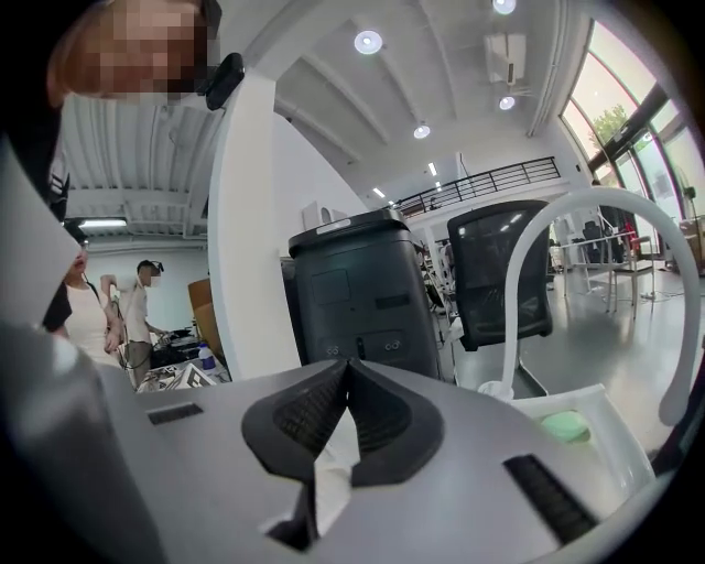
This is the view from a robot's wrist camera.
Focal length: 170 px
**Assess if the spot at (297,364) is at a larger distance from the camera than the spot at (432,224). Return a boolean.**
false

**Which of these is closer to the viewer: the spot at (447,226) or the spot at (344,187)?**
spot at (447,226)

**What's the depth to the spot at (472,237) (cm)? Just the number.**
56.8

**Need to know the nearer one: the spot at (322,188) or the spot at (468,333).**
spot at (468,333)

**how far apart the spot at (447,226) and the spot at (297,364)
Give it in cm. Just the number.**
82.1

**What is the direct line distance between the spot at (344,187) and the spot at (432,224) (cm)? Just the number.**
307.8

